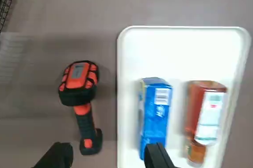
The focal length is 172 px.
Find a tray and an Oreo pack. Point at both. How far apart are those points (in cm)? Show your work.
Tray: pixel (176, 51), depth ≈ 35.9 cm
Oreo pack: pixel (154, 114), depth ≈ 34.5 cm
Offset across the image ≈ 13.9 cm
Depth offset = 35.9 - 34.5 = 1.4 cm
Distance = √(offset across the image² + depth offset²) = √(13.9² + 1.4²) = 14.0 cm
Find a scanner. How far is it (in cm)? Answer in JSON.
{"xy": [80, 101], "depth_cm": 30.1}
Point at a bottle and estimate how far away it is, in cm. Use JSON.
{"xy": [204, 118], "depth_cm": 34.1}
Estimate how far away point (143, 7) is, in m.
0.334
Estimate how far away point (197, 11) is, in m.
0.334
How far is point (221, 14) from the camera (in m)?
0.334
